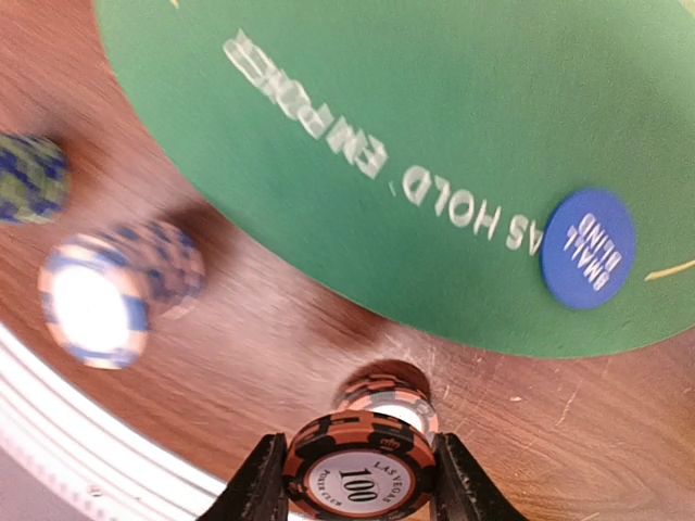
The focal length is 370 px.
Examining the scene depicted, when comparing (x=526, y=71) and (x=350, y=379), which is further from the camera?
(x=350, y=379)

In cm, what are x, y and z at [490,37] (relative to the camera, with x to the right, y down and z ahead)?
(5.1, -8.3, 11.4)

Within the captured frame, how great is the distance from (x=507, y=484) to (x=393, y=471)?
13.1cm

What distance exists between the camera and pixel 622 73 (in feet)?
0.373

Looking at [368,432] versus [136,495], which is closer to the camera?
[368,432]

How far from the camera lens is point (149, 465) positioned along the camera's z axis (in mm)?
163

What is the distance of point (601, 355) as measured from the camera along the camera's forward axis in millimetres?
140

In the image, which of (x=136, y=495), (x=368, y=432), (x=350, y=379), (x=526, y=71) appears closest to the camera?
(x=368, y=432)

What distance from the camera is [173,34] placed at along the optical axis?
4.55 inches

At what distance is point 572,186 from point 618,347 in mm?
82

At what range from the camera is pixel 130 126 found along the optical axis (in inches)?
4.96

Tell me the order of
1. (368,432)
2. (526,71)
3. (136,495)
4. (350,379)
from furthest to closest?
1. (136,495)
2. (350,379)
3. (526,71)
4. (368,432)

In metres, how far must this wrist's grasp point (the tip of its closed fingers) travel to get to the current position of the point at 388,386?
0.046

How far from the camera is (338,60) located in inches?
4.65

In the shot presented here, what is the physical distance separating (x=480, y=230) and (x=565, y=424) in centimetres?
11.4

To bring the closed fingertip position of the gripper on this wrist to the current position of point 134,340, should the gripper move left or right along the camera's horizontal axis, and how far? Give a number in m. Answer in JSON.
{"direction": "left", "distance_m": 0.066}

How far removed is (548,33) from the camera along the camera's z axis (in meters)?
0.112

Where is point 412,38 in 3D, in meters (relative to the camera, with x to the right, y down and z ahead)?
(0.021, -0.079, 0.116)

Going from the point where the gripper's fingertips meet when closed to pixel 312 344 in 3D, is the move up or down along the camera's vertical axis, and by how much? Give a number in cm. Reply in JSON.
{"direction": "up", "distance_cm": 2.0}

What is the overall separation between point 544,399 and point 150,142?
8.10 inches

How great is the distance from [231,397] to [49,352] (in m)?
0.114

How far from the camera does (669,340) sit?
140 mm

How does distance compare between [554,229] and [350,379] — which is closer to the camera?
[554,229]

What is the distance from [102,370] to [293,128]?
5.90 inches

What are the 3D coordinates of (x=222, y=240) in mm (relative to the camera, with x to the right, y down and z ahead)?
(-50, -7, 136)

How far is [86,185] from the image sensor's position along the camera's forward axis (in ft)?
0.431

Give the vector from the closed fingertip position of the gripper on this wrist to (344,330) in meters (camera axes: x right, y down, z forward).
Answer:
(-0.005, -0.026, 0.050)
